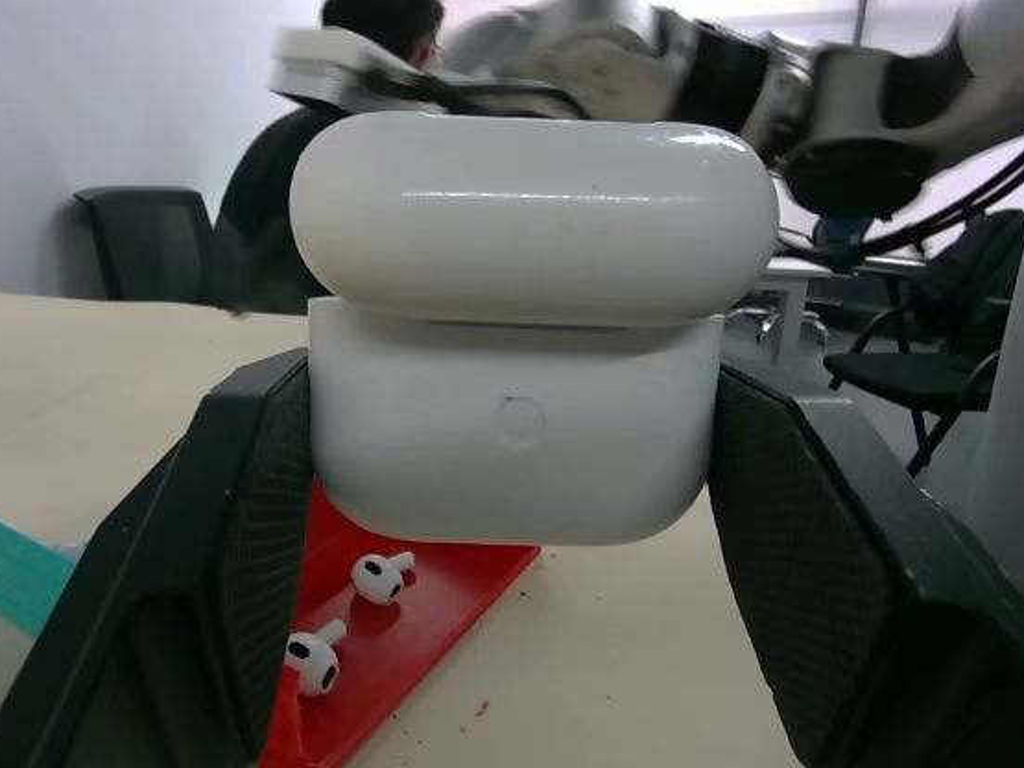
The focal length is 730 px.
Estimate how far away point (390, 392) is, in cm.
8.6
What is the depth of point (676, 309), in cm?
8.1
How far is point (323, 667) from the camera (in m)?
0.233
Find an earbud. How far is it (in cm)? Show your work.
Position in the image: (379, 584)
Edges: (353, 581), (403, 578)
Span in the image = sqrt((403 - 353)**2 + (581 - 578)**2) = 50 px
True span ~ 2.0 cm
Distance from the camera = focal length * true span / span in the image = 730 * 2.0 / 50 = 29.2 cm
